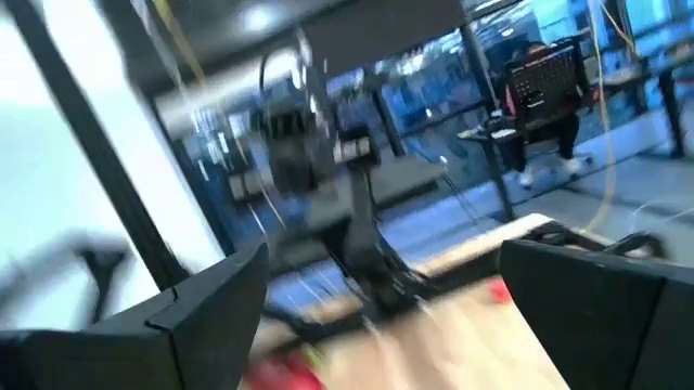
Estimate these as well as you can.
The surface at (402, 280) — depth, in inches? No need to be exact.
27 in
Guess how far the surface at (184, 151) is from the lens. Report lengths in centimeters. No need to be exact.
347 cm
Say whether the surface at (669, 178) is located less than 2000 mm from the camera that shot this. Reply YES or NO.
NO
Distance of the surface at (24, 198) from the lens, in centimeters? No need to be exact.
240 cm
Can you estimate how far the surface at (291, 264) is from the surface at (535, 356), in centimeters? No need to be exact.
71 cm
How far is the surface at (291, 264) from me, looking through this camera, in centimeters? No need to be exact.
102 cm
